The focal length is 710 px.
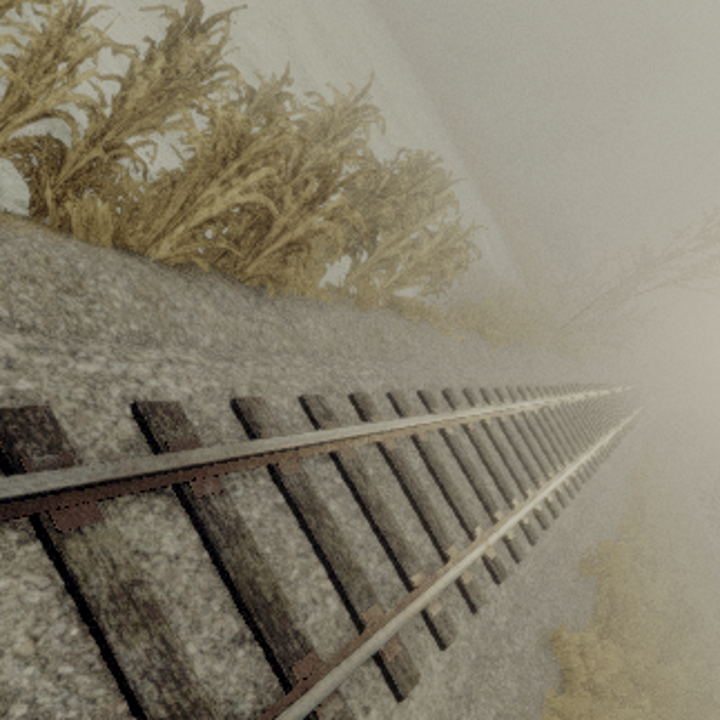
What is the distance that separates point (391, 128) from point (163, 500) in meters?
22.5

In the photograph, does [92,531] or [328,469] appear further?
[328,469]

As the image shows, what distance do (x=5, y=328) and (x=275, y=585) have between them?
6.90 feet

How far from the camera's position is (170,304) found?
5.93 m

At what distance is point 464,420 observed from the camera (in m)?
9.79

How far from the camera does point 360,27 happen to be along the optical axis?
33.3 m

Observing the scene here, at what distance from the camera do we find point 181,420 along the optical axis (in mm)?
4776

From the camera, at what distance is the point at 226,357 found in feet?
19.6

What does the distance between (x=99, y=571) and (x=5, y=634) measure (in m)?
0.53

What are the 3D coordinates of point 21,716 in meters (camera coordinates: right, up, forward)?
(-1.30, -1.42, 2.91)

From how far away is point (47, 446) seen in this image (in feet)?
12.5

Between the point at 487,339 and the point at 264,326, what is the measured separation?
9.22m

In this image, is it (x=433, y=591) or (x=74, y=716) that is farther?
(x=433, y=591)

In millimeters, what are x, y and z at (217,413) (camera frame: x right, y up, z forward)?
(-958, -412, 5249)

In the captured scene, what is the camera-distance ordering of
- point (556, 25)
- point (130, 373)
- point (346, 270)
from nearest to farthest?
1. point (130, 373)
2. point (346, 270)
3. point (556, 25)

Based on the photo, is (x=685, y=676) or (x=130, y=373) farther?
(x=685, y=676)

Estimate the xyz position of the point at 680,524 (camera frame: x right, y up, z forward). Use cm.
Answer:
(1422, -731, 2908)

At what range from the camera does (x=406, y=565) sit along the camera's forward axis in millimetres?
6021

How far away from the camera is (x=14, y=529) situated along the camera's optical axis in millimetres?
3433

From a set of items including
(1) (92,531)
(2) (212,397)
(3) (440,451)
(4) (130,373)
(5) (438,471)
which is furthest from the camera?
(3) (440,451)

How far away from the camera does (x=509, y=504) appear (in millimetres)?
9482
